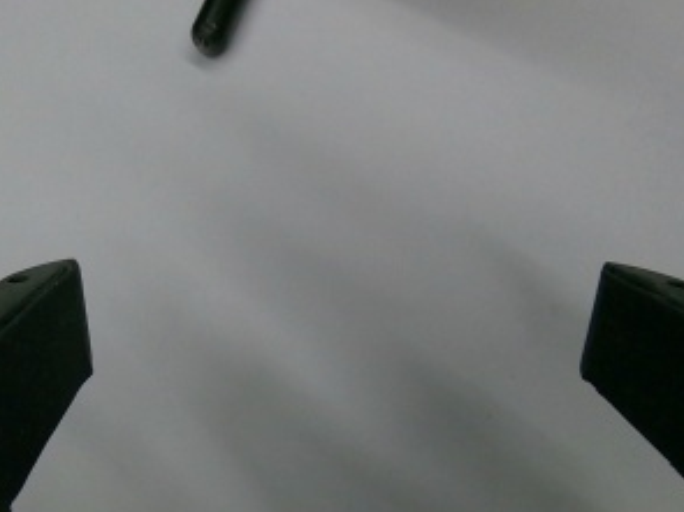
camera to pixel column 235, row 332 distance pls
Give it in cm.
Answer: 12.8 centimetres
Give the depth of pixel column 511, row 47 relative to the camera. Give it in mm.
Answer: 165 millimetres
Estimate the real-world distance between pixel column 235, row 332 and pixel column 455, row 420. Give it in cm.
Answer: 5.8 centimetres
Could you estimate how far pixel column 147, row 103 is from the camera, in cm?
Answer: 14.9 centimetres
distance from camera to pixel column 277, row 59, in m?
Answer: 0.158 metres
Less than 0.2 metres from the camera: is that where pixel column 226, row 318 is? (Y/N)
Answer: Y
